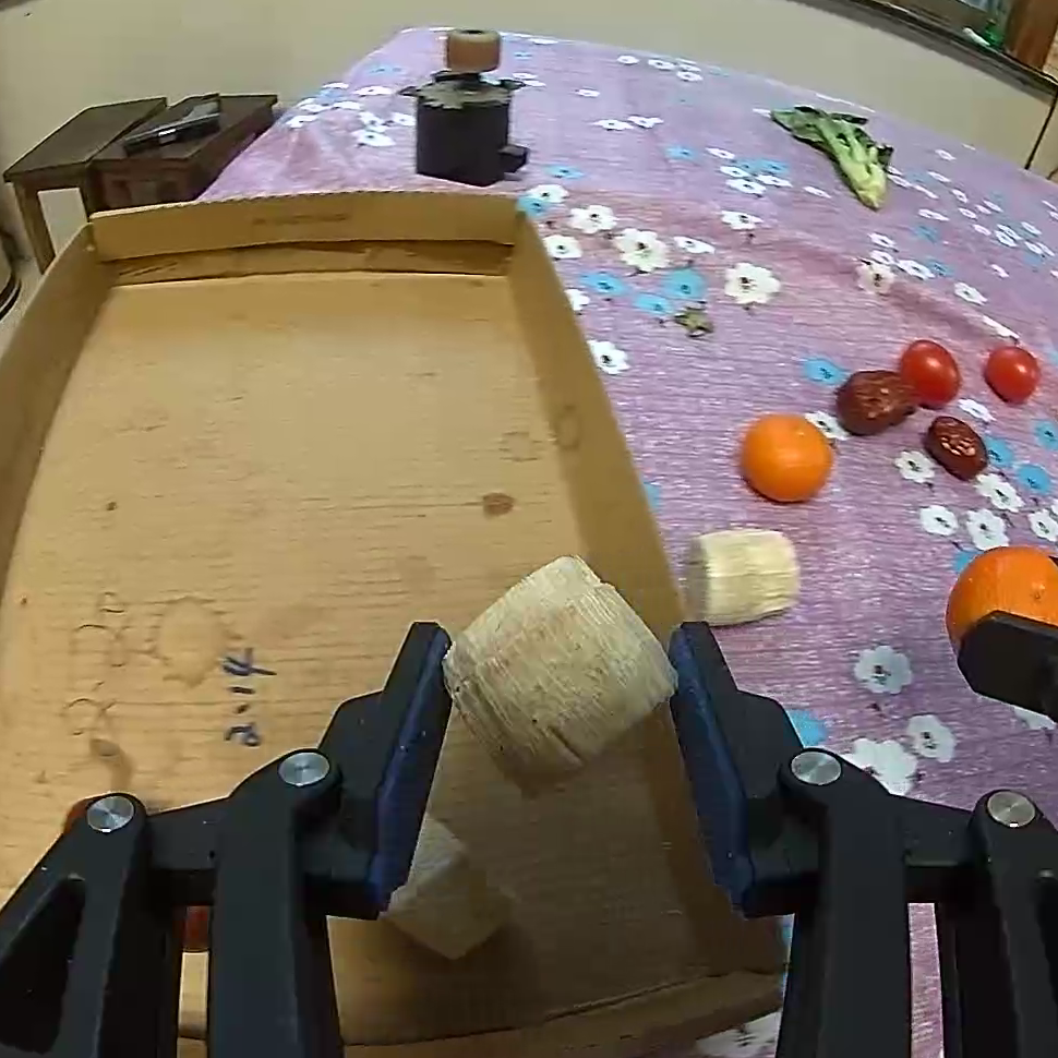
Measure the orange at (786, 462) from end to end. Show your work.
Actual size ≈ 3.2 cm
Opposite edges: (786, 413), (786, 502)
Size in the image = 502 - 413 = 89 px
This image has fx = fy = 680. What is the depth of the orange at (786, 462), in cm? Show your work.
Distance = focal length · actual size / size in the image = 680 · 3.2 / 89 = 24.4 cm
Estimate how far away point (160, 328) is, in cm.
24.3
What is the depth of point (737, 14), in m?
1.087
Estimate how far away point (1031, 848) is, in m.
0.055
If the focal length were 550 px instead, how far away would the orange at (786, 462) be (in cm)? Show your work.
Distance = focal length · actual size / size in the image = 550 · 3.2 / 89 = 19.8 cm
